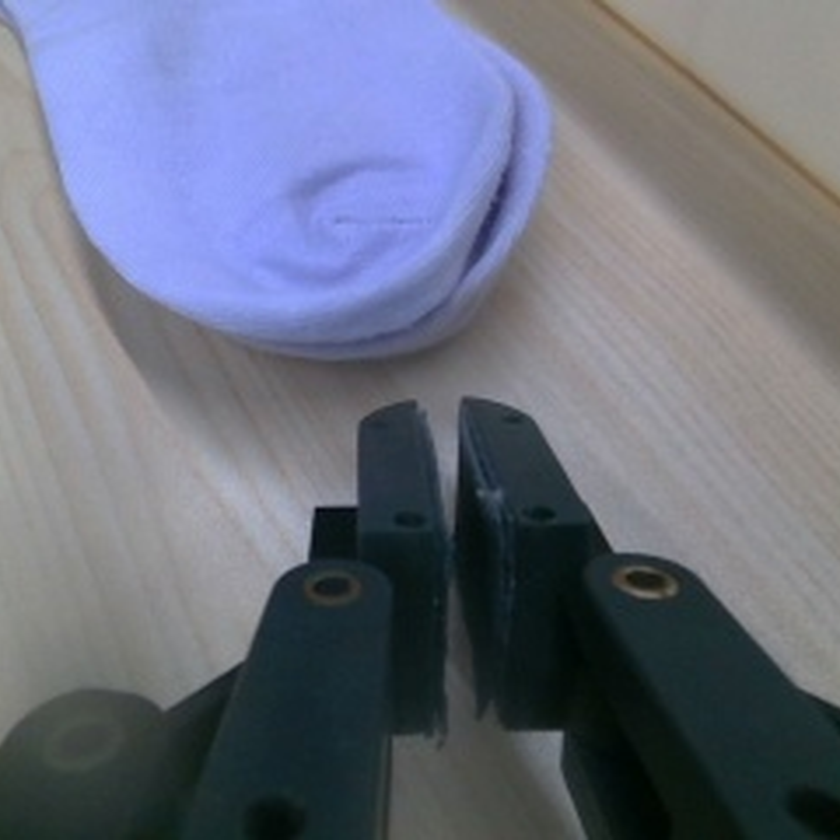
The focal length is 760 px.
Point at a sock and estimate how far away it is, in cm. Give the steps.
Location: (299, 141)
Edges: (64, 178), (540, 178)
Span in the image = 540 − 64 = 476 px
Physical span ≈ 8.1 cm
Depth = focal length × physical span / span in the image = 760 × 8.1 / 476 = 12.9 cm
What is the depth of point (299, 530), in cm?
11.5
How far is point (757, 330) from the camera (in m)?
0.128
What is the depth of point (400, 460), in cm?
8.1
